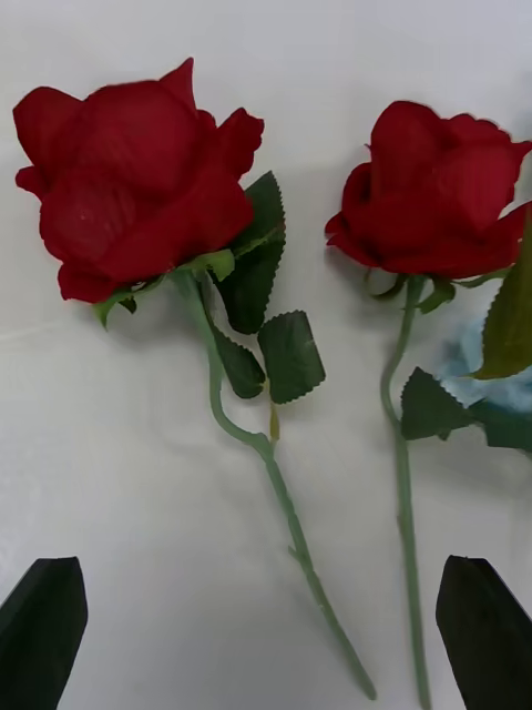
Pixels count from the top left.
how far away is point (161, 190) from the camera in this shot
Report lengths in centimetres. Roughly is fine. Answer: 13 cm
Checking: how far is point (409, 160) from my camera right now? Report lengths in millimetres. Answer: 169 mm
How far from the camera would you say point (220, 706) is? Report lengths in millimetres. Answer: 213 mm
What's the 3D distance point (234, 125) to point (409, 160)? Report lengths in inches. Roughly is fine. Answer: 3 in
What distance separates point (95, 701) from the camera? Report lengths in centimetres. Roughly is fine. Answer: 20 cm
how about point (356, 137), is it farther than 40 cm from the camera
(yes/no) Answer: no
